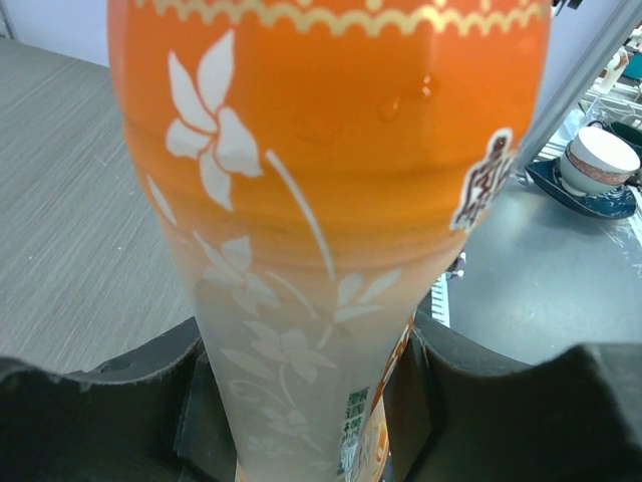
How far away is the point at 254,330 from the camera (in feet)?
0.22

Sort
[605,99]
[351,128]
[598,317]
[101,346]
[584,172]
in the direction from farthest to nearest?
1. [605,99]
2. [584,172]
3. [598,317]
4. [101,346]
5. [351,128]

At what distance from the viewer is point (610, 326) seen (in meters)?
0.56

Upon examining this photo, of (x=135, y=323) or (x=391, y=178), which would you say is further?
(x=135, y=323)

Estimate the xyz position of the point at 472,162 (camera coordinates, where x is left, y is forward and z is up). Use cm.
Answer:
(-2.0, 5.2, 1.1)

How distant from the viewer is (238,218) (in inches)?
2.00

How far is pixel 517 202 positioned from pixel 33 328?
2.411ft

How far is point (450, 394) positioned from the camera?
64 millimetres

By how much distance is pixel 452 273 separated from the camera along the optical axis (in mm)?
556

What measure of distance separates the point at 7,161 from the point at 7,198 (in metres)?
0.07

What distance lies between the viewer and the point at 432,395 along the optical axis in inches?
2.87

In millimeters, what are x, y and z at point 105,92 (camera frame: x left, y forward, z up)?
(364, 657, 253)

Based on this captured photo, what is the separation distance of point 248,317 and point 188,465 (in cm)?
3.7

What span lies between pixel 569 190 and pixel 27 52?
1015 millimetres

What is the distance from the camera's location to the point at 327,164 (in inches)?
1.82

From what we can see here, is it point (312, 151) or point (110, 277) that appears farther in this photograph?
point (110, 277)

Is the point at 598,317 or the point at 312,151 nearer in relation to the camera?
the point at 312,151

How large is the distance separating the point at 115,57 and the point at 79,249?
486 mm

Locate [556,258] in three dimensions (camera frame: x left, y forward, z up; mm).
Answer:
(-379, 632, -25)

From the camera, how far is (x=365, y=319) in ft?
0.21

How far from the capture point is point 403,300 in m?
0.07

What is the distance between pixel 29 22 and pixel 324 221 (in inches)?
37.33

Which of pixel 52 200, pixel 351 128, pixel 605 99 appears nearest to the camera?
pixel 351 128
